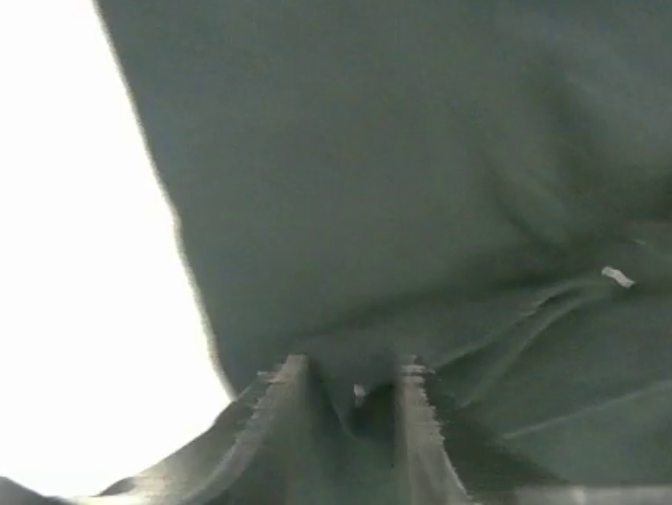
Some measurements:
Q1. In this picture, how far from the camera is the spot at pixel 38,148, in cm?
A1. 16.6

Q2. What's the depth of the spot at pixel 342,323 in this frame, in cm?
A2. 17.7

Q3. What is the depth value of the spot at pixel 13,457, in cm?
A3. 17.3

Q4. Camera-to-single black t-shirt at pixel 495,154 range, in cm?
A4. 17.8

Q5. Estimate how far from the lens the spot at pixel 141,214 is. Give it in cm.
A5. 17.1

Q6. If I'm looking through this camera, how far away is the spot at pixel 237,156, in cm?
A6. 17.1

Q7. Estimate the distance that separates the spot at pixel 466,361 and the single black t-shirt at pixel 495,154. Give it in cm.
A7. 6.1

